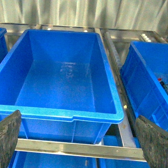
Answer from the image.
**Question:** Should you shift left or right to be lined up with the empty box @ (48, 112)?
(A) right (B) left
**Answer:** B

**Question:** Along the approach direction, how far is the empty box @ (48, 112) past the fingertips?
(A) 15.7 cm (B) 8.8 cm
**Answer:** A

